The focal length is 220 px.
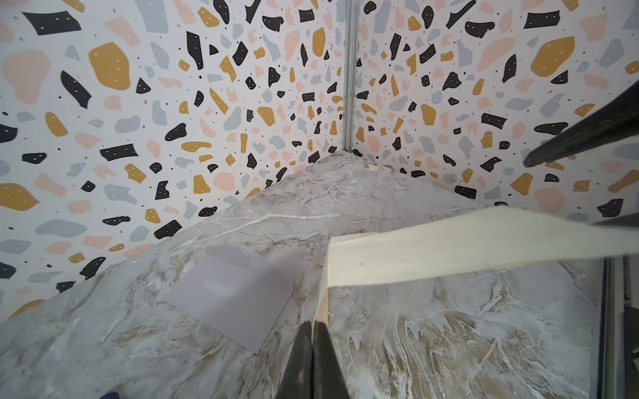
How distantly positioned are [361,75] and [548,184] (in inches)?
22.93

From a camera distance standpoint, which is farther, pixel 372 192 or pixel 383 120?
pixel 383 120

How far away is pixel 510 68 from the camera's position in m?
0.50

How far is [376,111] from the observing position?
0.76 m

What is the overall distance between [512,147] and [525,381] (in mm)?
486

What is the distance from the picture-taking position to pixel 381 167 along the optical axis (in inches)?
29.41

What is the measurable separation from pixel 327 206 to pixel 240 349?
1.188ft

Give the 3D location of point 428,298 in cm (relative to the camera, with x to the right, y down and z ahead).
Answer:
(20.0, 14.5, 39.2)

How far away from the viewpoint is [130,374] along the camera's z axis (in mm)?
323

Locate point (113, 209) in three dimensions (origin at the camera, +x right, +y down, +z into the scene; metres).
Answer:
(-0.417, -0.002, 0.461)

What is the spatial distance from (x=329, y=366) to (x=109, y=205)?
57.5 centimetres

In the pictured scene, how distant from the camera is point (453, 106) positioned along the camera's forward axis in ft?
1.98

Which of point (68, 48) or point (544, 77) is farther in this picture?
point (544, 77)

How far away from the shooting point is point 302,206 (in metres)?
0.60

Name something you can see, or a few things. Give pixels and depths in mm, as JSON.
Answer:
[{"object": "lavender-grey envelope", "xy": [232, 294], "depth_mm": 414}]

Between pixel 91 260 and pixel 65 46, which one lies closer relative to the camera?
pixel 65 46

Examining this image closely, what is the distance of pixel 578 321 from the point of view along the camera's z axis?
1.161 ft

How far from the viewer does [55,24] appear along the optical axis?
32.8 centimetres
